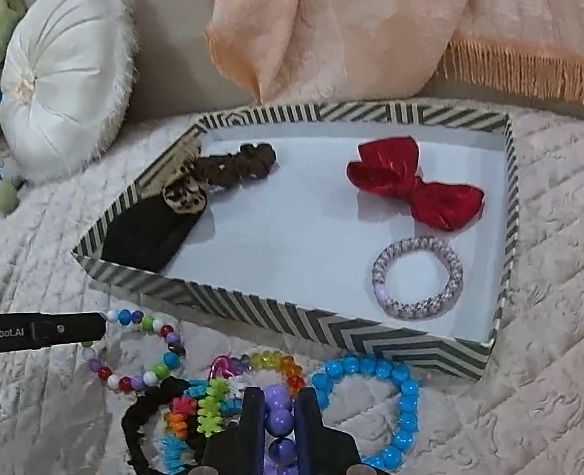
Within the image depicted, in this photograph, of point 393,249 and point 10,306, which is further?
point 10,306

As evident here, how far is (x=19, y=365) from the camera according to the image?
26.3 cm

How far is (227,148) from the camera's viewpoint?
423mm

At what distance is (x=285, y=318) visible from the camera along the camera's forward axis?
200mm

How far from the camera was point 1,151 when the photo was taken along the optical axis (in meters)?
0.632

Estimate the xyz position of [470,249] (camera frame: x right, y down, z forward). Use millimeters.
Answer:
(113, 4, 228)

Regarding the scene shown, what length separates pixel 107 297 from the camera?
0.298 meters

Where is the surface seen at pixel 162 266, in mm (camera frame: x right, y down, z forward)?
(-101, 21, 290)

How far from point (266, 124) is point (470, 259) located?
262 mm

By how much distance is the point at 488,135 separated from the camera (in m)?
0.295

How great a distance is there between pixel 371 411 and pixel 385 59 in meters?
0.357

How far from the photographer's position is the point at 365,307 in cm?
21.8

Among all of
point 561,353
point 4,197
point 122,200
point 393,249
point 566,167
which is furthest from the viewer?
point 4,197

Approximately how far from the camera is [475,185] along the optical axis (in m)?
0.272

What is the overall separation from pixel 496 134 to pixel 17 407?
0.456 meters

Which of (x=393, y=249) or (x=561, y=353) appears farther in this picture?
(x=393, y=249)

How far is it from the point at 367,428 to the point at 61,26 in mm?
669
